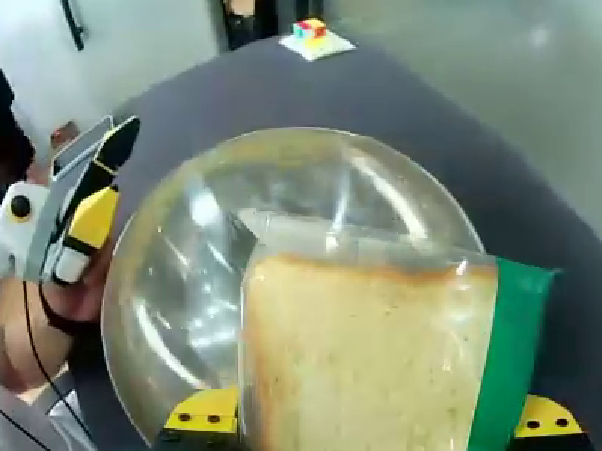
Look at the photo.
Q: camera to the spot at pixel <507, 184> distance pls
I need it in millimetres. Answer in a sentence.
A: The spot at pixel <507, 184> has a depth from the camera of 343 millimeters.
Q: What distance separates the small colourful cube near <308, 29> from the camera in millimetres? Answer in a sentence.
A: The small colourful cube near <308, 29> lies at roughly 540 millimeters from the camera.
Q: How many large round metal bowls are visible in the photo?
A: One bowl
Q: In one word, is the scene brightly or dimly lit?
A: Brightly
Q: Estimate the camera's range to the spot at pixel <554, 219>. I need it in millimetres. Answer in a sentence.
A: The spot at pixel <554, 219> lies at roughly 312 millimeters from the camera.
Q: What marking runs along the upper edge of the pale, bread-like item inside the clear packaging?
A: A browned, crust-like band runs along its upper edge.
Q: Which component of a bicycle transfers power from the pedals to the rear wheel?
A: The chain
